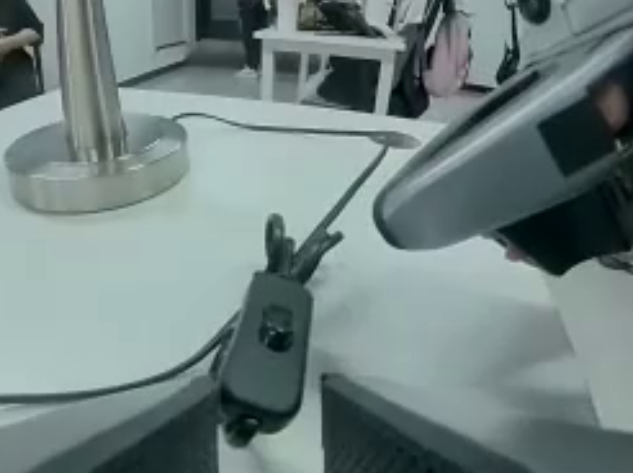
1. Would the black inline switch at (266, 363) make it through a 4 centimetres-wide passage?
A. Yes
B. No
A
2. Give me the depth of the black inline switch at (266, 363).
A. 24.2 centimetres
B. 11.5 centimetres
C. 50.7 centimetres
B
